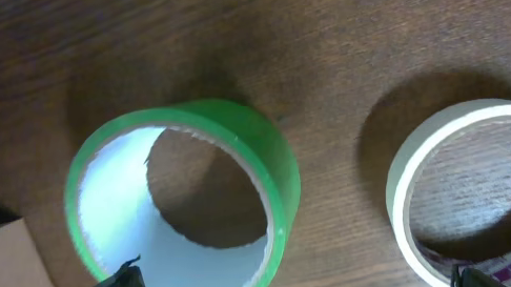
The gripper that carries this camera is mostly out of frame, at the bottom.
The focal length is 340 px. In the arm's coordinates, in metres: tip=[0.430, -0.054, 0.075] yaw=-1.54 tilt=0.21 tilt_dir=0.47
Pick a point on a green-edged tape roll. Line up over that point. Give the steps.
Green-edged tape roll: at (205, 281)
Spot straight below the gripper: (317, 190)
Offset right in the picture ≈ -0.050 m
Offset up in the picture ≈ -0.036 m
Picture right, in the arm's axes = (cos(yaw), sin(yaw)) = (cos(-1.54), sin(-1.54)) = (0.031, -1.000)
Picture up, in the arm's axes = (-sin(yaw), cos(yaw)) = (1.000, 0.031)
Move = offset right × picture right + offset up × picture up = -0.050 × (0.031, -1.000) + (-0.036) × (1.000, 0.031) = (-0.038, 0.049) m
Goal = tip + move = (0.430, -0.054) + (-0.038, 0.049) = (0.392, -0.005) m
Length of the move = √((-0.038)² + 0.049²) = 0.062 m
Lined up already (within 0.02 m)? 0.062 ≥ 0.02, so no
